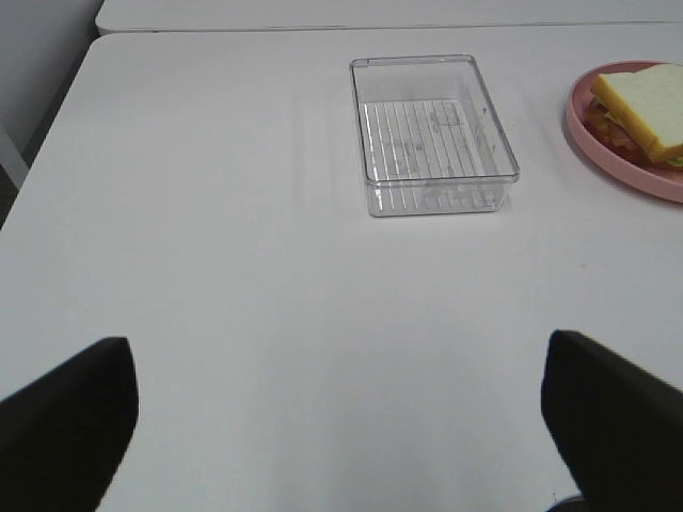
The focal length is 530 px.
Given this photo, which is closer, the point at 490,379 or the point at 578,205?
the point at 490,379

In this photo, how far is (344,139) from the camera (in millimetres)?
553

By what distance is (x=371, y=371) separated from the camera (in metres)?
0.382

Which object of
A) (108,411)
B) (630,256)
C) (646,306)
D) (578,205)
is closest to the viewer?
(108,411)

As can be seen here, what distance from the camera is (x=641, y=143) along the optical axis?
19.63 inches

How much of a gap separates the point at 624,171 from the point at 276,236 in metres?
0.328

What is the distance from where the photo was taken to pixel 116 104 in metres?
0.589

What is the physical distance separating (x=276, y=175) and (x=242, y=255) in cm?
10.3

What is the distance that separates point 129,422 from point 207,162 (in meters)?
0.434

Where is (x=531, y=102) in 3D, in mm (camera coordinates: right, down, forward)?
(216, -146, 595)

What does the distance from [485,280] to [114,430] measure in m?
0.366

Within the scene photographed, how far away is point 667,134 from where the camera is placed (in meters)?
0.483

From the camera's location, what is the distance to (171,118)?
1.877 feet

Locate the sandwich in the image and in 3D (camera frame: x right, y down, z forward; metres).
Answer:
[646, 110], at (0.290, -0.116, 0.504)

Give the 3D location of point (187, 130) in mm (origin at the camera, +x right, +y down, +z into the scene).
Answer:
(-161, -108, 559)

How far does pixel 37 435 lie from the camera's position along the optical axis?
84mm

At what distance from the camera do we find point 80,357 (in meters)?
0.104

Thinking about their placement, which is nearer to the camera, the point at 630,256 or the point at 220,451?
the point at 220,451
